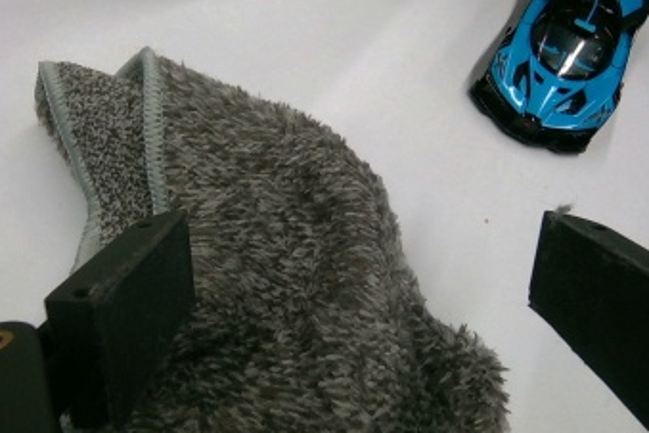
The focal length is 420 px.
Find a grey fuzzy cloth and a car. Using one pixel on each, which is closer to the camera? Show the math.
Grey fuzzy cloth: pixel (314, 351), depth ~ 11.4 cm
Car: pixel (546, 92), depth ~ 21.0 cm
Comparison: 11.4 < 21.0
Closer to the camera: grey fuzzy cloth
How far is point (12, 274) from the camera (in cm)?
15.1
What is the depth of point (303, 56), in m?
0.228
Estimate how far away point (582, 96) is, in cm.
21.0
